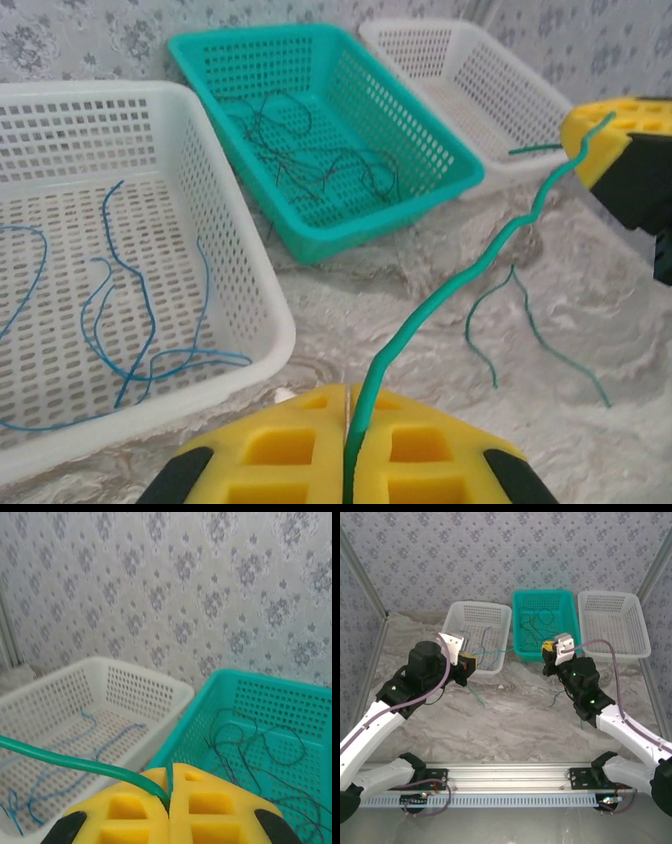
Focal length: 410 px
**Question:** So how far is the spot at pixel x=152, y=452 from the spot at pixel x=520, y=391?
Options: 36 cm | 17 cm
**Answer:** 36 cm

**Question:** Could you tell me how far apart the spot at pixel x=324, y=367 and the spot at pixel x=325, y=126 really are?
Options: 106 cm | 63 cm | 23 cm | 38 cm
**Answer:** 38 cm

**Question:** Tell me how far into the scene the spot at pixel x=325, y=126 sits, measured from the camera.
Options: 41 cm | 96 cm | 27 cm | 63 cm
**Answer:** 63 cm

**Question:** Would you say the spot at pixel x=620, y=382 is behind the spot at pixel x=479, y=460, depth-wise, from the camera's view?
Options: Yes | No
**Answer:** Yes

